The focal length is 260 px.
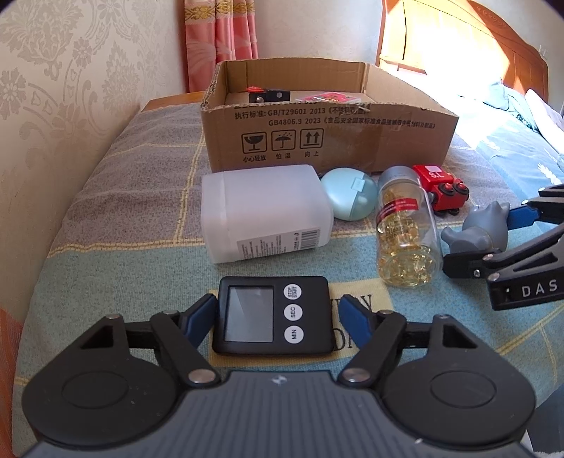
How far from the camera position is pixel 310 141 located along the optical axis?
0.21 meters

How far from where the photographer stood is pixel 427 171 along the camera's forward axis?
0.22m

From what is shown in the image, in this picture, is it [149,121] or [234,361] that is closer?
[234,361]

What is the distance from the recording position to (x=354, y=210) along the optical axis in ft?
0.64

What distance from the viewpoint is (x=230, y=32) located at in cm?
65.6

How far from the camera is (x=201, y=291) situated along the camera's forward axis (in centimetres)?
16.7

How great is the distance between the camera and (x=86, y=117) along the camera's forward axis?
0.809ft

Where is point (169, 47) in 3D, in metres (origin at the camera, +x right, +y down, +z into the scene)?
(-0.304, -0.526, 0.543)

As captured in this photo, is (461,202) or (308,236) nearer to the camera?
(308,236)

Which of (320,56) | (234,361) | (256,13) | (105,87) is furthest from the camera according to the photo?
(320,56)

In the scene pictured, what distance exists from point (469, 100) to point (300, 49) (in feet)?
3.09

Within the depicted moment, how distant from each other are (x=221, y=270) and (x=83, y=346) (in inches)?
4.63

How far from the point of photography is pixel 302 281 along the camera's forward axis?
15.3 centimetres

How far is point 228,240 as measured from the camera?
0.16 m

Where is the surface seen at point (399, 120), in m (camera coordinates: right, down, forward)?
(0.110, -0.105, 0.203)

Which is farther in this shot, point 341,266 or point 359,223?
point 359,223

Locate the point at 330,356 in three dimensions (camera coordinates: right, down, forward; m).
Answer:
(0.030, 0.069, 0.139)

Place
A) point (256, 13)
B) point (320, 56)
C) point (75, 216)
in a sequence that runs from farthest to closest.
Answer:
1. point (320, 56)
2. point (256, 13)
3. point (75, 216)

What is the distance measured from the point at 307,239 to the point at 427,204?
0.09 m

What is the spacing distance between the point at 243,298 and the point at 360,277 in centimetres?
8.3

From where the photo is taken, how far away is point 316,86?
1.293ft

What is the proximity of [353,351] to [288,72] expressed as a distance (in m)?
0.41

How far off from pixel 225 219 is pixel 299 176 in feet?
0.20
